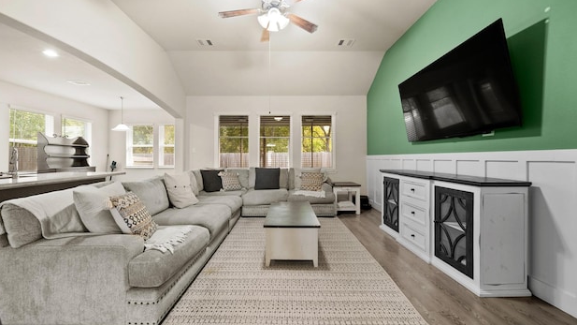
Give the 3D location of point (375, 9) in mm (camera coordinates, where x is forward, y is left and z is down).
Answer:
(3659, -1289, -2261)

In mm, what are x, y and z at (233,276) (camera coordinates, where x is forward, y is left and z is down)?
(2309, 525, 1085)

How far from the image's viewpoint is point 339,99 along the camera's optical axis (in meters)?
6.39

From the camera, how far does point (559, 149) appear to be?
6.02 feet

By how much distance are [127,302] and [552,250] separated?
3060 mm

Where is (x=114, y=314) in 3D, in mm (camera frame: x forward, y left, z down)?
(1542, 1112, 968)

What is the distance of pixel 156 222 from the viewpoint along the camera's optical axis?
2.61 meters

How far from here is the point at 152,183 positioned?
3.09 m

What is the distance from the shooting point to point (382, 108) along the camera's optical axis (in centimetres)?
525

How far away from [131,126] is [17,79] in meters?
3.11

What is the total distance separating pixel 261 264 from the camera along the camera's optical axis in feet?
8.47

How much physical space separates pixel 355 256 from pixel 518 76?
2.32m

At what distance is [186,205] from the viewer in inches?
131

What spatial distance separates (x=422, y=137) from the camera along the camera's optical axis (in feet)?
11.7

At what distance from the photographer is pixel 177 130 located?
6.26 metres

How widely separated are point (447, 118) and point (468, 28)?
3.35 feet

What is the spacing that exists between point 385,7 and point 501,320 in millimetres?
3864

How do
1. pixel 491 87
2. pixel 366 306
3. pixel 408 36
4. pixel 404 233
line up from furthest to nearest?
pixel 408 36, pixel 404 233, pixel 491 87, pixel 366 306

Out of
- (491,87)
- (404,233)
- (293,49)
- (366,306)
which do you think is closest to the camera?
(366,306)

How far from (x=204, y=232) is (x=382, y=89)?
4671 mm

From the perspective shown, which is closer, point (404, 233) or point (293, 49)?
point (404, 233)

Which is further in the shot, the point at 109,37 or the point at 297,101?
the point at 297,101

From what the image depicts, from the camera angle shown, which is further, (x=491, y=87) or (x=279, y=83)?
(x=279, y=83)
